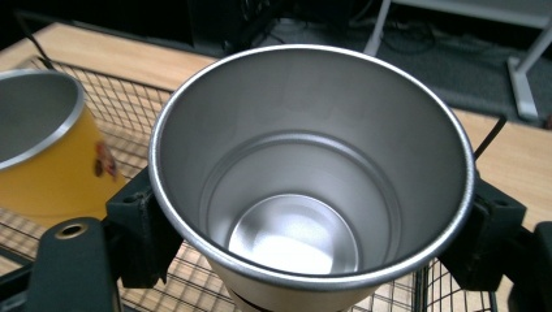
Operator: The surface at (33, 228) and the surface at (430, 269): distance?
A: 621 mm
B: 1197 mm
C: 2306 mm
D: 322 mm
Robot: D
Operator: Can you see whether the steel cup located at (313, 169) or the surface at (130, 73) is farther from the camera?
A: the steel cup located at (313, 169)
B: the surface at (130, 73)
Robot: B
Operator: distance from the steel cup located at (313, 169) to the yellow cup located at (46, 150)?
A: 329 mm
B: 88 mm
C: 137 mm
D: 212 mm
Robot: C
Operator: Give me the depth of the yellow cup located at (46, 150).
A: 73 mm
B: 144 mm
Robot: B
